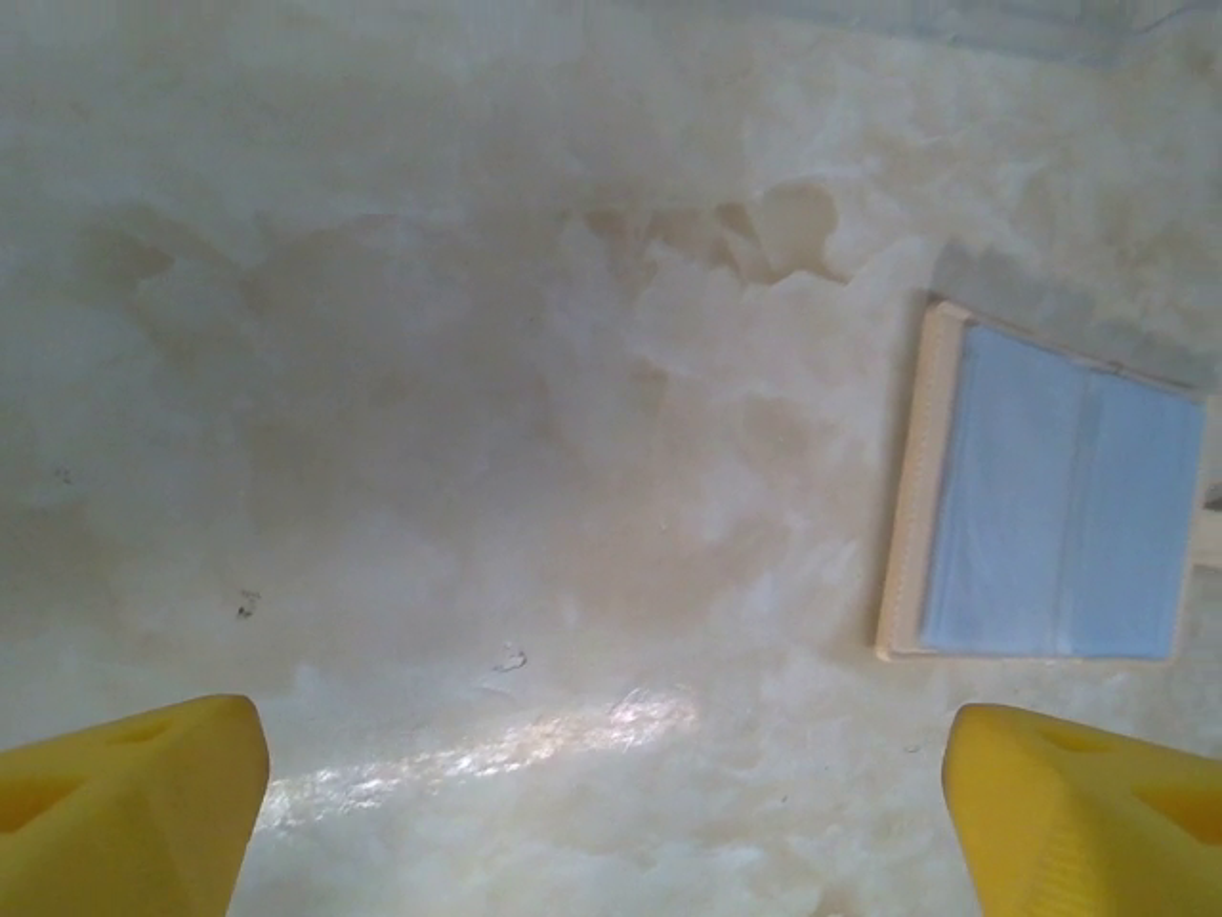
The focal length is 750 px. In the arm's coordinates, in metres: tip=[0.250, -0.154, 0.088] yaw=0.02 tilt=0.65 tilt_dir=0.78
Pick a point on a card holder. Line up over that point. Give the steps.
Card holder: pixel (1051, 497)
Spot straight below the gripper: (433, 616)
Gap right in the image ~ 0.197 m
Gap up in the image ~ 0.020 m
Image right, in the arm's axes = (cos(yaw), sin(yaw)) = (cos(0.02), sin(0.02)) = (1.000, 0.020)
Image up, in the arm's axes = (-sin(yaw), cos(yaw)) = (-0.020, 1.000)
Move = gap right * image right + gap up * image up = 0.197 * (1.000, 0.020) + 0.020 * (-0.020, 1.000) = (0.197, 0.024) m
Target = tip + move = (0.250, -0.154) + (0.197, 0.024) = (0.447, -0.130) m
Length of the move = sqrt(0.197**2 + 0.024**2) = 0.198 m
Already lined up (within 0.02 m)? 0.198 >= 0.02, so no
